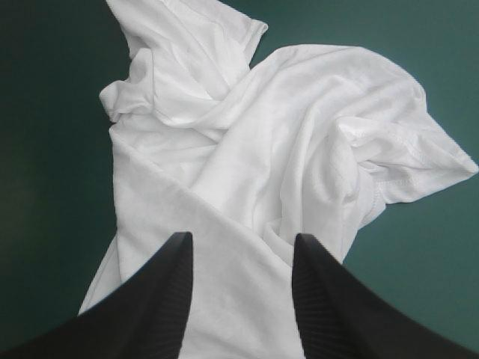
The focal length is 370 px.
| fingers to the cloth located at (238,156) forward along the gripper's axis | 7.5 inches |
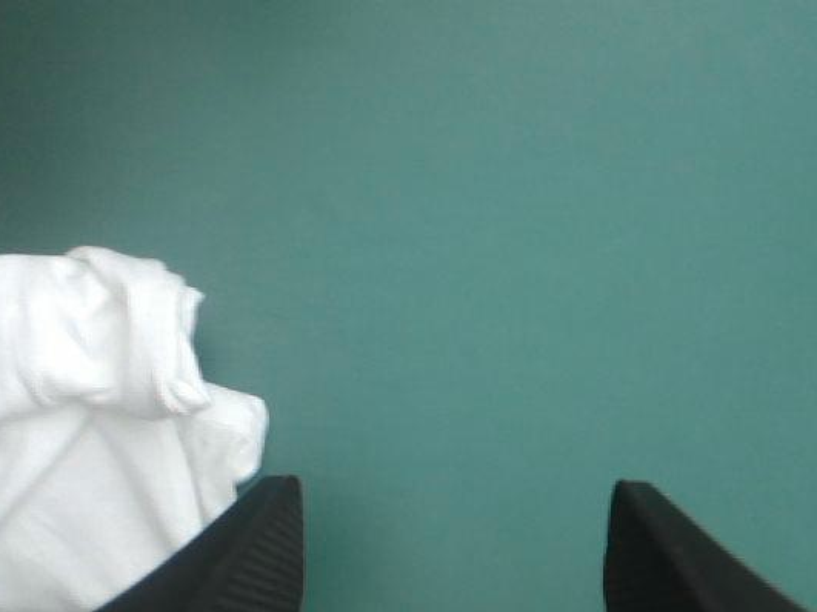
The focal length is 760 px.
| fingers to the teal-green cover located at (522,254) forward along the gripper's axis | 9.3 inches |
